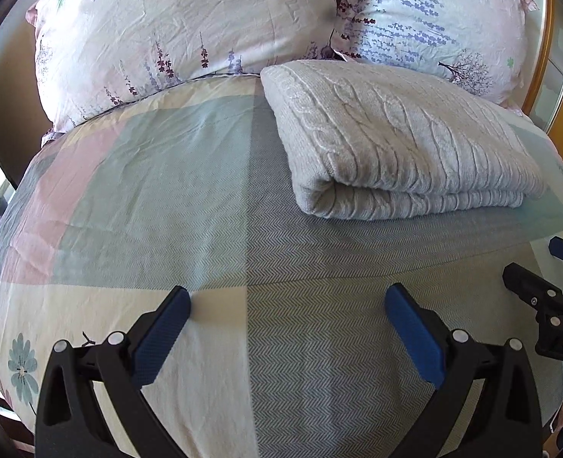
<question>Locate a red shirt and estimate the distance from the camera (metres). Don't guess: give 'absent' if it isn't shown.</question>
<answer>absent</answer>
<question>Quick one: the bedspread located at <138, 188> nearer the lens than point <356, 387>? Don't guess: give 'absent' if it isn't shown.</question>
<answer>No.</answer>
